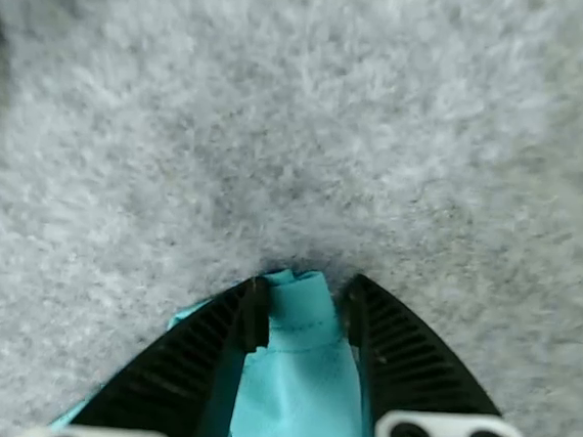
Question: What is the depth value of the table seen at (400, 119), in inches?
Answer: 4.2 inches

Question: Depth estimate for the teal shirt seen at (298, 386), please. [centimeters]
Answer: 13.1 centimeters

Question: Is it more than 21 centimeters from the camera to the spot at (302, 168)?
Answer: no

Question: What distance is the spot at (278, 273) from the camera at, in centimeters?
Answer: 13.2 centimeters

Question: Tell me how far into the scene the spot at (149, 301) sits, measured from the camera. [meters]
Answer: 0.143 meters

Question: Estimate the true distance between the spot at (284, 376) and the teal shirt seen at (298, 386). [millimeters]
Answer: 5 millimeters

